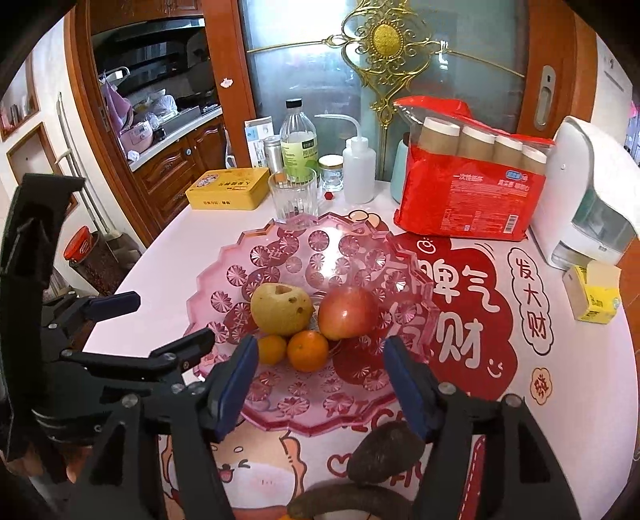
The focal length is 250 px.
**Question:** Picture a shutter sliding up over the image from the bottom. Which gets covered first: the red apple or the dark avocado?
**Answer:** The dark avocado

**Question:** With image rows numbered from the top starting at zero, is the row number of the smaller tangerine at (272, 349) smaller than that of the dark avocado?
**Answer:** Yes

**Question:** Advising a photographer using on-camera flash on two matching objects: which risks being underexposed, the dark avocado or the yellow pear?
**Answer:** The yellow pear

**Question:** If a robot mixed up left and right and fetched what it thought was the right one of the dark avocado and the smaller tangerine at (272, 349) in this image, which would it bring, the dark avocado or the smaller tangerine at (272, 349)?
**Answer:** The smaller tangerine

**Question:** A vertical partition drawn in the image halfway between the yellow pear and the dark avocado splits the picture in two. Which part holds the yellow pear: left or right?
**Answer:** Left

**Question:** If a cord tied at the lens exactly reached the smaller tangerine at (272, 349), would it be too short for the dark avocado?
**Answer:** No

